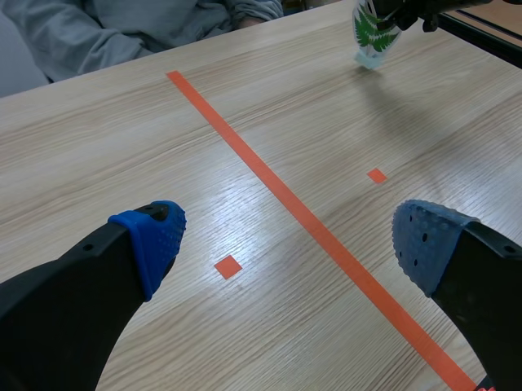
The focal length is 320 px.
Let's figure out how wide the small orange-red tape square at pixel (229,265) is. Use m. ~0.020 meters
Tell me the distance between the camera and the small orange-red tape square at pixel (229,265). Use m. ~0.314 meters
